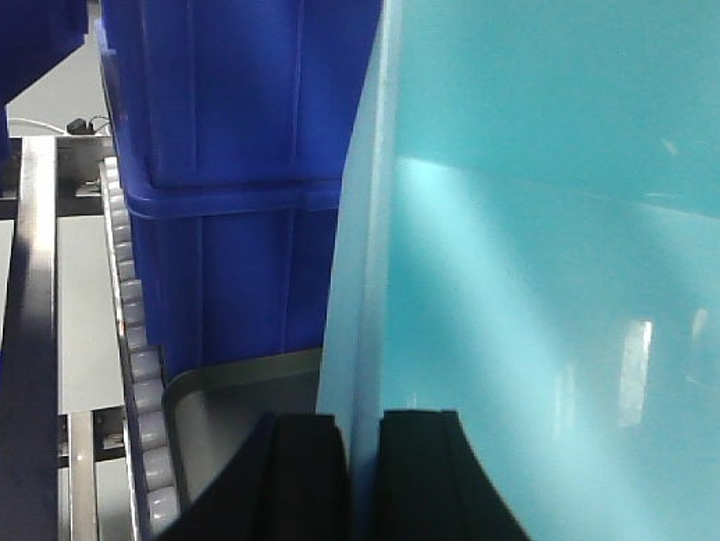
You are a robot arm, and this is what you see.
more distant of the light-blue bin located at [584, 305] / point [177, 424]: Point [177, 424]
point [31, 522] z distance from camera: 0.397m
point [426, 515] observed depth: 0.089m
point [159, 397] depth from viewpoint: 0.557m
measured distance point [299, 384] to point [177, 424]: 0.100m
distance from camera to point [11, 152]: 0.758m
